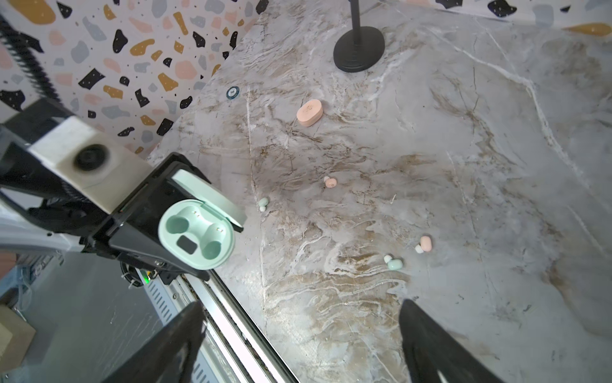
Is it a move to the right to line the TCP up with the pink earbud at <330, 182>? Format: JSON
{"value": true}

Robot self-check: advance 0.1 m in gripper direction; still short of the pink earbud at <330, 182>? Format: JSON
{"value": true}

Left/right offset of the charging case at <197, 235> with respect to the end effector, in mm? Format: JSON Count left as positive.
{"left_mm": 78}

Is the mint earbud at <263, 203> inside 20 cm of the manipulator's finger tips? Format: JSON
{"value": false}

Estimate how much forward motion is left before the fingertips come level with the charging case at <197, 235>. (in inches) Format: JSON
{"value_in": 3}

